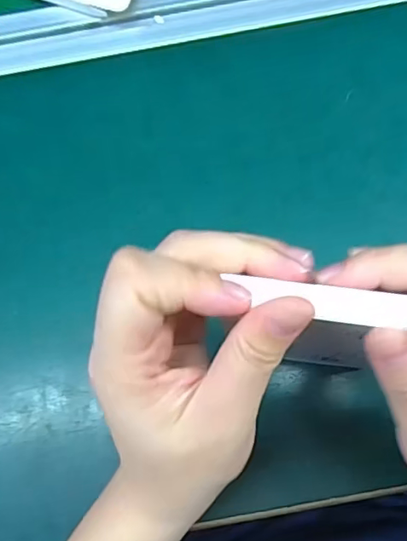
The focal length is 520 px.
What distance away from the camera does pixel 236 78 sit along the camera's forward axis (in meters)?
0.355

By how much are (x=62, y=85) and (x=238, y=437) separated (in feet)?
0.903

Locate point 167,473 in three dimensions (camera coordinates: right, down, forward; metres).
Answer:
(-0.013, 0.076, 0.189)

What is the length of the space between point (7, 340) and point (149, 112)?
170mm

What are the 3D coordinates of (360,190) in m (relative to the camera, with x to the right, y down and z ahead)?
(0.098, -0.048, 0.327)

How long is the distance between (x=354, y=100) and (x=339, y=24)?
0.059 m

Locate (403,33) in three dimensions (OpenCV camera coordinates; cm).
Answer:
(13.0, -15.1, 35.4)

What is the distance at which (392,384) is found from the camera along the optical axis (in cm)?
17.7

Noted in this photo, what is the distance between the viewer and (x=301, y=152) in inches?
13.28

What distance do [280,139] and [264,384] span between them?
204 mm

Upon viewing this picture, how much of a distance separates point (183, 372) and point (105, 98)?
0.232 m

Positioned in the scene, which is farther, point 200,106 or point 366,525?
point 200,106

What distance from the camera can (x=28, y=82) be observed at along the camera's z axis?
1.213 ft

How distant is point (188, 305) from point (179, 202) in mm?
175

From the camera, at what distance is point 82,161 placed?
0.354 meters

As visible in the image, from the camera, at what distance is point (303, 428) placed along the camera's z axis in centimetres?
29.4

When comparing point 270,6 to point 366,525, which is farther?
point 270,6

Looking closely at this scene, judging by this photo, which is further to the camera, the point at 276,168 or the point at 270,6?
the point at 270,6

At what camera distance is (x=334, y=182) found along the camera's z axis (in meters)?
0.330

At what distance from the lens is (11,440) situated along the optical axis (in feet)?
1.016

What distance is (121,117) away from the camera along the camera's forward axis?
356mm
